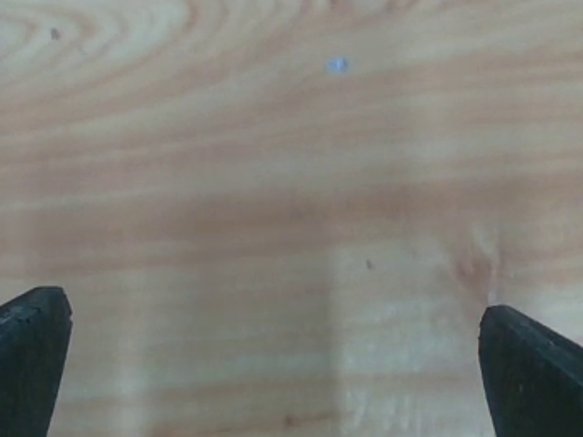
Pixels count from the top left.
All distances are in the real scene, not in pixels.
the spot at pixel column 399, row 98 ↔ the spot at pixel column 281, row 324 distance: 7.8 cm
the spot at pixel column 399, row 98 camera depth: 22.3 cm
the spot at pixel column 281, row 324 camera range: 20.9 cm
camera-to-spot at pixel column 474, row 17 distance: 23.0 cm
